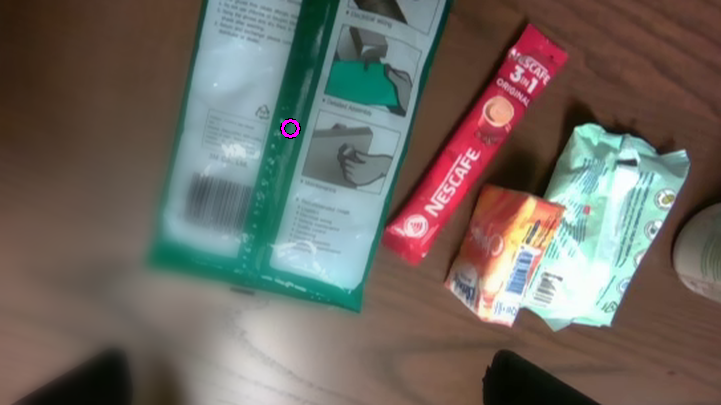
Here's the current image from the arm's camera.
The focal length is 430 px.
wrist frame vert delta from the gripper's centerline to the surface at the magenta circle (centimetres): 1 up
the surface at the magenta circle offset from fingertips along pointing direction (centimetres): 17
